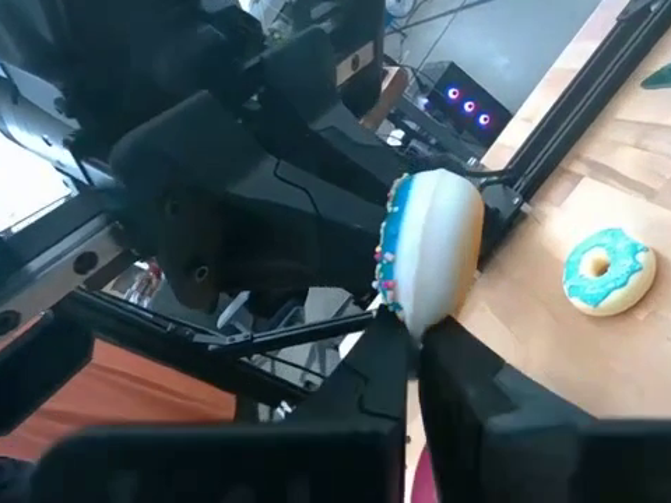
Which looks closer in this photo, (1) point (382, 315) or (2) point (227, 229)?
(1) point (382, 315)

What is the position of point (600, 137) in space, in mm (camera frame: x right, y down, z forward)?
(322, -139, 516)

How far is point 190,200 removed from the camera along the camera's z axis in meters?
0.119

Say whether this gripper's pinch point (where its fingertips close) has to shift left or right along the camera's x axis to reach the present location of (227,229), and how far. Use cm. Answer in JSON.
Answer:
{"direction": "left", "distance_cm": 5.1}

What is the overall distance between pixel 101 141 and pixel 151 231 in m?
0.032

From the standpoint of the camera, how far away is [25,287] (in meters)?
0.115

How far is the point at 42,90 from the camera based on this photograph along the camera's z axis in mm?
131

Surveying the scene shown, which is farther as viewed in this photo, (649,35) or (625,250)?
(649,35)

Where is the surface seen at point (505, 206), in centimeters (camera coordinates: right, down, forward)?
(22.7, -6.1, 58.1)

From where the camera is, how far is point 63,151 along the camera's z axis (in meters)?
0.137

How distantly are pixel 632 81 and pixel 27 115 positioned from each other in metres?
0.610

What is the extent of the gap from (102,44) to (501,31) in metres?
3.557

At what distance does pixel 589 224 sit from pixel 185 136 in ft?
1.543

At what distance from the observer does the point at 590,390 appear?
368mm

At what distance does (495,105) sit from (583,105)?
2257 mm

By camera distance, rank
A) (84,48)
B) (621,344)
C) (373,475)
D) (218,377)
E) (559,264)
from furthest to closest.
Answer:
(218,377)
(559,264)
(621,344)
(84,48)
(373,475)

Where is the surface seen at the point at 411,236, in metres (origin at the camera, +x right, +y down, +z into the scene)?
(0.016, -0.003, 0.093)

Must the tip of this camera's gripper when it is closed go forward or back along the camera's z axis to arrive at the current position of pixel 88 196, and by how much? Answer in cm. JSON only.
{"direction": "forward", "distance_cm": 2.3}

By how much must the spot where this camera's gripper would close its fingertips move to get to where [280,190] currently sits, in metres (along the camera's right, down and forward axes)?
(-0.034, -0.034, 0.011)

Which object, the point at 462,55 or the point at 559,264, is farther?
the point at 462,55

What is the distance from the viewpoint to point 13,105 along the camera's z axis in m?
0.148

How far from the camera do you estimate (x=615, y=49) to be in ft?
1.771

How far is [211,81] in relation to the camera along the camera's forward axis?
0.460 ft

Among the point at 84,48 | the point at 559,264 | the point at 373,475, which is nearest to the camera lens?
the point at 373,475

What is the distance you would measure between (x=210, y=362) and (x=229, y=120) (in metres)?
0.553

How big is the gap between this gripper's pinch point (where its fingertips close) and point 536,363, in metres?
0.387

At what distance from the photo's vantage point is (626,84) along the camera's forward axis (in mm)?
521
